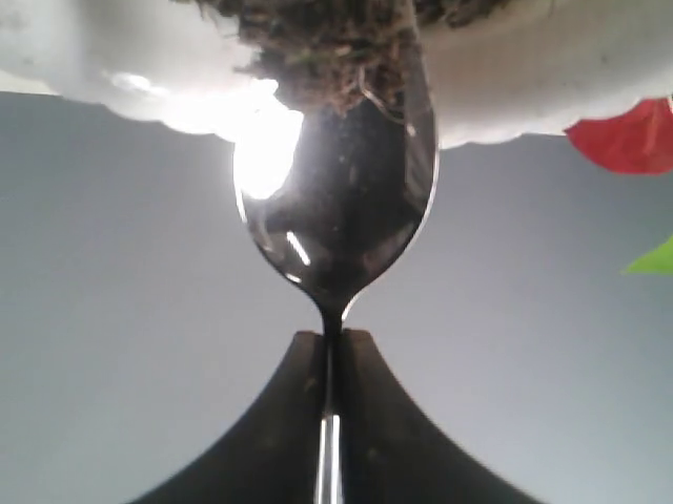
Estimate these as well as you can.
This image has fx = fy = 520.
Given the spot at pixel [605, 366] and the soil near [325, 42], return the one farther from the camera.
The spot at pixel [605, 366].
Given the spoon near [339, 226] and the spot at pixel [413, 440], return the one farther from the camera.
The spoon near [339, 226].
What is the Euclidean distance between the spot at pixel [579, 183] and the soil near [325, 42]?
74.3cm.
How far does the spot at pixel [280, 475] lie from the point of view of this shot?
6.5cm.
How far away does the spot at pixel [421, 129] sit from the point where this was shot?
10.8cm.
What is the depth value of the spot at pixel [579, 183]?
75.2cm.
